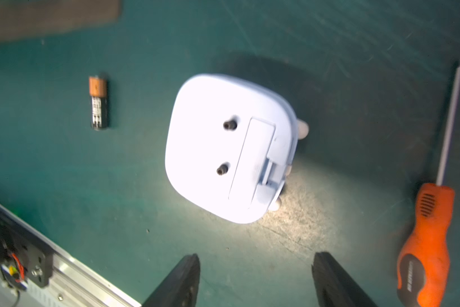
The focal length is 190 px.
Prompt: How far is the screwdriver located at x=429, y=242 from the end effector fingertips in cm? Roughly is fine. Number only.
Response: 11

